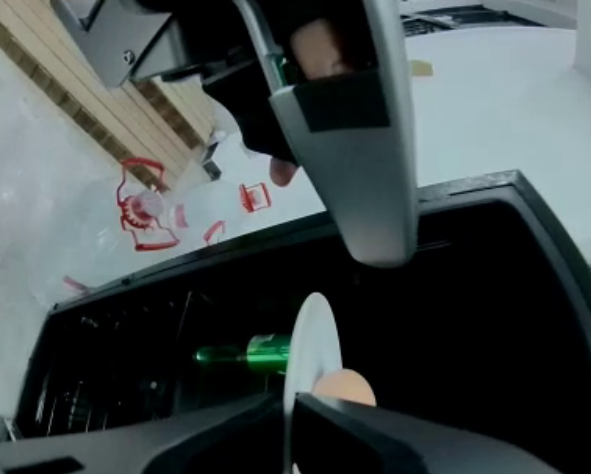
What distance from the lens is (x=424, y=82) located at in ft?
4.154

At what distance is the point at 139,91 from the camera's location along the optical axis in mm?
876

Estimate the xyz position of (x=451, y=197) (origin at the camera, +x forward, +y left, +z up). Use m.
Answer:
(0.198, -0.143, 0.039)

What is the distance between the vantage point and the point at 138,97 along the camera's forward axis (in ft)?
2.851

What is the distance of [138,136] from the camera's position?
33.97 inches

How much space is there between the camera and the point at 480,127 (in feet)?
2.915

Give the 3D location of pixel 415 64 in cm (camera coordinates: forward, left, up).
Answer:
(132.3, -77.7, 115.7)

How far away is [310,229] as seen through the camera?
0.252m

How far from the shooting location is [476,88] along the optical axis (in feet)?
3.494

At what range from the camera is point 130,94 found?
2.731 feet

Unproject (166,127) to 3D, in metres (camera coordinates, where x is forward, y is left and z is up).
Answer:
(1.001, 0.597, 0.529)

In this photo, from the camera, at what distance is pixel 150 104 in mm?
932
